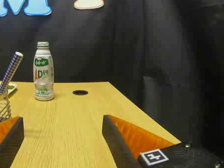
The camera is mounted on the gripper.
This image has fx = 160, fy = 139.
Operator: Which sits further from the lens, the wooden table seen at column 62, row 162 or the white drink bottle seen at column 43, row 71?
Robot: the white drink bottle
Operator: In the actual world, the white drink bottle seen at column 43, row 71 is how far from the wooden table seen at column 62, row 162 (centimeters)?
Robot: 31.0 centimeters
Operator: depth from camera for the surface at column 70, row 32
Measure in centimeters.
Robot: 73.9 centimeters
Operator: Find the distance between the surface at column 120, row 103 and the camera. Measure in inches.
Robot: 18.3 inches
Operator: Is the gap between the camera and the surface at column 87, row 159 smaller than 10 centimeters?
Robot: no
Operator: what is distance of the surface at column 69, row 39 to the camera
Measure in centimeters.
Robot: 74.6 centimeters
